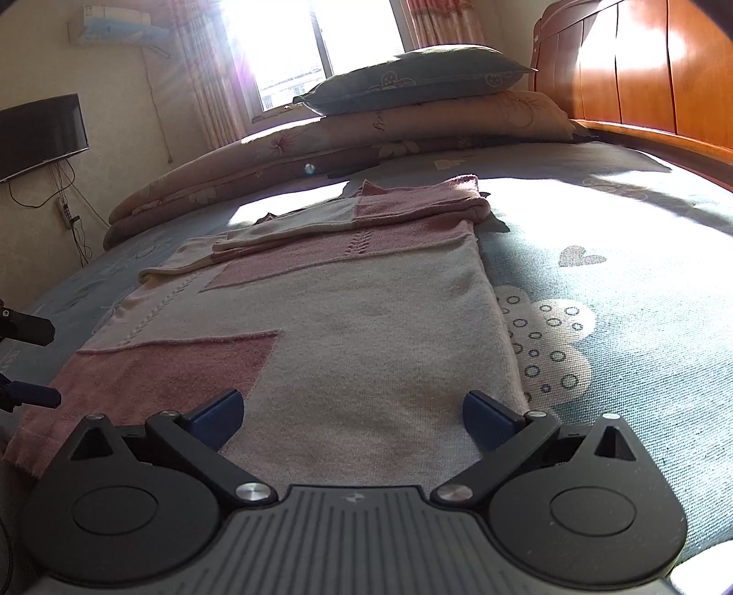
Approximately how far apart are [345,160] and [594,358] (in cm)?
100.4

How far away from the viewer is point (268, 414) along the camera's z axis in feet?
0.562

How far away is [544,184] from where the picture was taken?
1.377 feet

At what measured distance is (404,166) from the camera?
75.7cm

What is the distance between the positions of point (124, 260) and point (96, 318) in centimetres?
45.6

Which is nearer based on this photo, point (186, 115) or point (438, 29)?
point (438, 29)

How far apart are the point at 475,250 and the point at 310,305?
139 mm

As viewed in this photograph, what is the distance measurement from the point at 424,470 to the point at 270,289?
0.223 m

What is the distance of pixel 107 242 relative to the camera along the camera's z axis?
134.9cm

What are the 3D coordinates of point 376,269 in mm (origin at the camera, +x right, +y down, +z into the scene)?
(18, -37, 285)

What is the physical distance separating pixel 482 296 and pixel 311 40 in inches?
115.79

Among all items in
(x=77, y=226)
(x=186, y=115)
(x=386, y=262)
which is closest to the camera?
(x=386, y=262)

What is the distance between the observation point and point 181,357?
243 millimetres

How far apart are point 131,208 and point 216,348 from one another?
58.45 inches

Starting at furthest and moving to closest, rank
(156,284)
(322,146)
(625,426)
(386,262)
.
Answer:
(322,146), (156,284), (386,262), (625,426)

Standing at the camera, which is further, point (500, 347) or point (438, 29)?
point (438, 29)

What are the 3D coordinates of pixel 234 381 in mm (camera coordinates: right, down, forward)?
(-75, 42, 202)

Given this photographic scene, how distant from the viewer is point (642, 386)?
122 millimetres

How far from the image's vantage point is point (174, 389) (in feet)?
0.687

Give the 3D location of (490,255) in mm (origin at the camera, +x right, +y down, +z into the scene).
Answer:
(114, -49, 269)

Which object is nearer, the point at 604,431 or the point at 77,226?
the point at 604,431

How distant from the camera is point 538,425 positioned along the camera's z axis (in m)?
0.080

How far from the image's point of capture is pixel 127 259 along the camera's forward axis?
75.9cm
